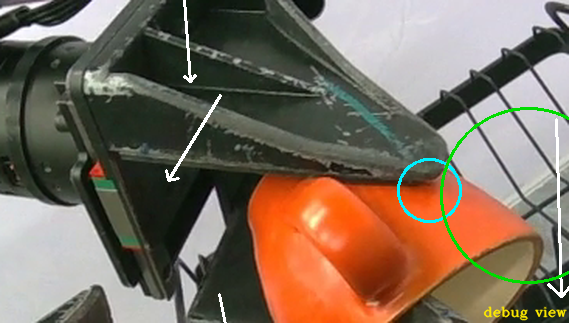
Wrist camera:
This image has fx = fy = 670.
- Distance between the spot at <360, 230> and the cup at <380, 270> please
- I get 0.9 cm.
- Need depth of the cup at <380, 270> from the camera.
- Looks like 12.9 cm.
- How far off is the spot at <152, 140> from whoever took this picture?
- The spot at <152, 140> sits about 16.0 cm away.
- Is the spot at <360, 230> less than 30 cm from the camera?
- Yep.
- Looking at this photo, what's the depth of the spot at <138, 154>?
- I'd say 16.5 cm.
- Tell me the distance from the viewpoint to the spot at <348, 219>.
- Depth: 13.3 cm.
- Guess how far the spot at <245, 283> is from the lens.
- It's about 20.9 cm away.
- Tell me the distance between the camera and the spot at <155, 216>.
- It's about 19.3 cm away.
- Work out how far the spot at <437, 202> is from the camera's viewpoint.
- 14.3 cm from the camera.
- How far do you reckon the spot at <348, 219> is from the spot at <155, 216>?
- About 7.8 cm apart.
